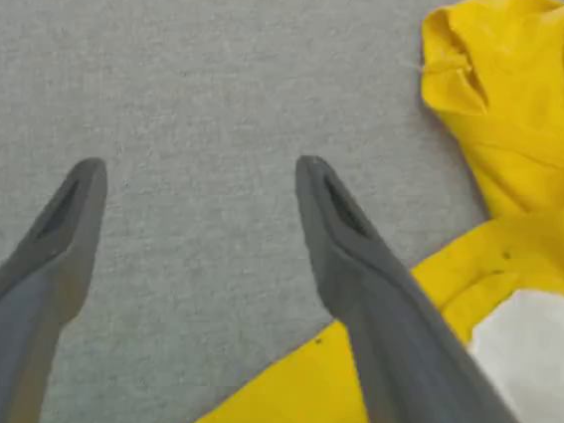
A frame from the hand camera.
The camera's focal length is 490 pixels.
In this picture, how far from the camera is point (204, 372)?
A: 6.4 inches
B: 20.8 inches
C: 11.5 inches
A
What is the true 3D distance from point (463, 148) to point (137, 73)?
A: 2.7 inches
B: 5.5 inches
B
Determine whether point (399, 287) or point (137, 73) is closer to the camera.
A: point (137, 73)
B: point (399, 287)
B
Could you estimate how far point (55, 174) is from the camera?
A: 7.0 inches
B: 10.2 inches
A
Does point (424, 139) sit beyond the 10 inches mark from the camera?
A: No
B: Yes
A
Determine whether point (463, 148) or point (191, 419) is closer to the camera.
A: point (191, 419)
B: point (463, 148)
A
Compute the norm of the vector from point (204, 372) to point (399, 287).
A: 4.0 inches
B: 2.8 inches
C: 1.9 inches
A
